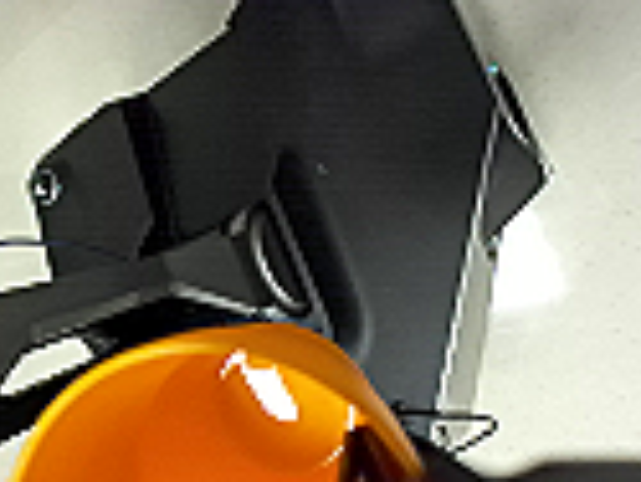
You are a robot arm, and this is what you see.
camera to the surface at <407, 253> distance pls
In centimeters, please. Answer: 43.7 cm
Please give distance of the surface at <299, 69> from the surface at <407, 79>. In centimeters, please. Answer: 11.9 cm
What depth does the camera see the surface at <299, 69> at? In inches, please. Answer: 19.3 in
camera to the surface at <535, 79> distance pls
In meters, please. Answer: 0.655 m
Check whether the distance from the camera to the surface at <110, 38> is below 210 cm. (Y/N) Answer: Y
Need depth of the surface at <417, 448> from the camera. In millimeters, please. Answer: 105 mm
